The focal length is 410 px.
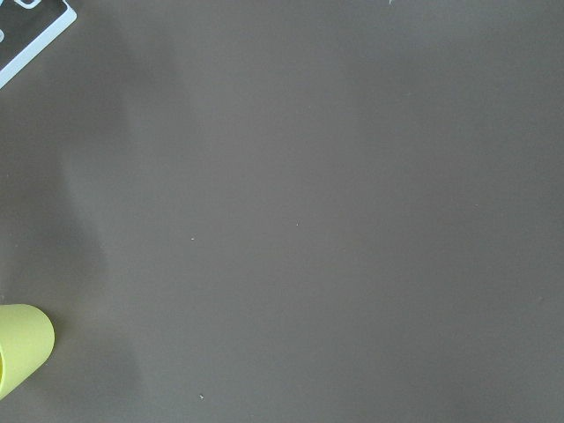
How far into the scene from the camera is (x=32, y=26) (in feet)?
1.128

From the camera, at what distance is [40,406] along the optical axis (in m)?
0.343

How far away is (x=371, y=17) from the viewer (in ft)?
1.181

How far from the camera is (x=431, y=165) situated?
0.356m

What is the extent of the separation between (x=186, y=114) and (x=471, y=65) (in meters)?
0.253

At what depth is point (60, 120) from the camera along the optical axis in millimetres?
352

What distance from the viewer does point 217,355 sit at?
13.66 inches

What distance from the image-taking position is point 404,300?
351mm

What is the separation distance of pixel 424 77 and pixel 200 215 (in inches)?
9.00

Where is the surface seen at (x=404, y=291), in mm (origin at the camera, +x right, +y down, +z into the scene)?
(105, 66, 352)

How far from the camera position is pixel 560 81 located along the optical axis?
361 mm

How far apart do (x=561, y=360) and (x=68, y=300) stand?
42.6 cm

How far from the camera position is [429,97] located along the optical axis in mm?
358

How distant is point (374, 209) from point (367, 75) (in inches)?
4.61

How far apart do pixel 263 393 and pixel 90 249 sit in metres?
0.191

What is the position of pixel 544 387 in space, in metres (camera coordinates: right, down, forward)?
(0.225, 0.149, 0.351)

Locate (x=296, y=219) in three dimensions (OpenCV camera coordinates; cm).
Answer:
(1.2, 0.5, 35.2)

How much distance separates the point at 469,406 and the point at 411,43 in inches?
12.51
